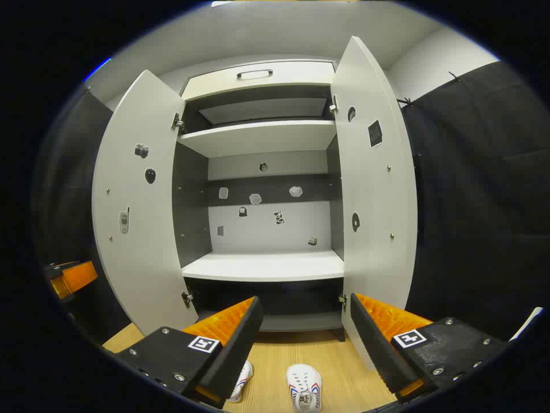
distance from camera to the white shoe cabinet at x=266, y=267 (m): 0.515
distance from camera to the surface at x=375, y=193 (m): 0.275
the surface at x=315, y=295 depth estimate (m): 0.625
